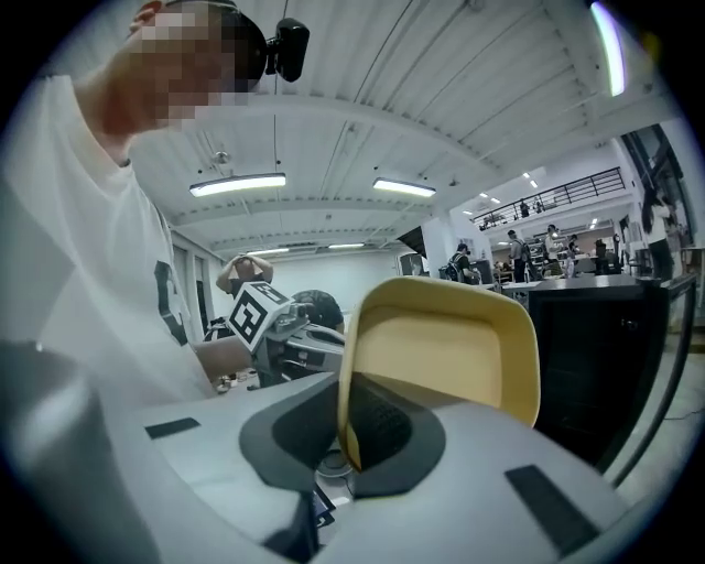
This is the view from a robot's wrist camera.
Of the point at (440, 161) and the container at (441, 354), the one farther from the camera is the point at (440, 161).
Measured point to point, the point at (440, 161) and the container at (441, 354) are 305 centimetres apart.
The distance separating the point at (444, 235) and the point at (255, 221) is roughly 422 centimetres.
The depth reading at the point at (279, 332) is 19 centimetres.
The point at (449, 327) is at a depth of 14 centimetres.
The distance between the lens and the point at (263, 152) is 149 centimetres.
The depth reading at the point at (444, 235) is 357 centimetres.
